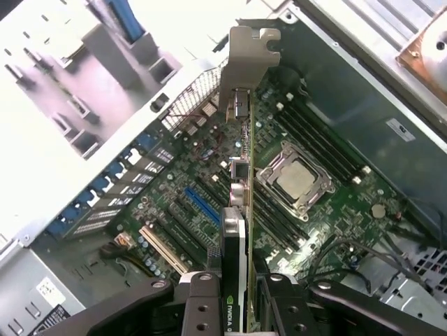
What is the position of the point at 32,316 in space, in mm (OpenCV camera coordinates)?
(-166, 127, 238)

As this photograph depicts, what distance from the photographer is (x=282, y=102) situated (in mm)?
390

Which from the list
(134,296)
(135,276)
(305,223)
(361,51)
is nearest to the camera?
(134,296)

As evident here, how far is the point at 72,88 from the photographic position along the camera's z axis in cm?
42.4

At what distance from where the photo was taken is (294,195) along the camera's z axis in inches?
15.06

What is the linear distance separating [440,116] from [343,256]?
10.50 inches

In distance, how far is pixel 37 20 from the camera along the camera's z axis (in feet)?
1.45

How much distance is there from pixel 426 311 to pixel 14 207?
22.09 inches

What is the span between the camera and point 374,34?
442 mm

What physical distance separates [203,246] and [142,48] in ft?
0.99

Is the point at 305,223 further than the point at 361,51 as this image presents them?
Yes

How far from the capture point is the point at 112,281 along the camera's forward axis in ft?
1.00

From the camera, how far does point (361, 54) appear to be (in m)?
0.25

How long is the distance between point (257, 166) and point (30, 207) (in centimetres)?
34.8

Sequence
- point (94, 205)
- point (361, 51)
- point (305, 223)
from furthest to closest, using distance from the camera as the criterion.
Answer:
point (305, 223), point (94, 205), point (361, 51)

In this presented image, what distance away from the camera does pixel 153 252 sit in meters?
0.38

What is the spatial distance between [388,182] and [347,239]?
4.02 inches

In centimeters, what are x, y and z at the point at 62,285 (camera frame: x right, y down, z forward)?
(-14.2, 10.1, 24.0)

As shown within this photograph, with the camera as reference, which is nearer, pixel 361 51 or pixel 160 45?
pixel 361 51

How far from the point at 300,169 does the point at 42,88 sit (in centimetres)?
41.2

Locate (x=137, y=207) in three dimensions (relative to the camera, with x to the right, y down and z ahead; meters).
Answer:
(-0.122, 0.052, 0.392)

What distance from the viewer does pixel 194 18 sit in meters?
0.44

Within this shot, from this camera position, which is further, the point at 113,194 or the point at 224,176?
the point at 224,176
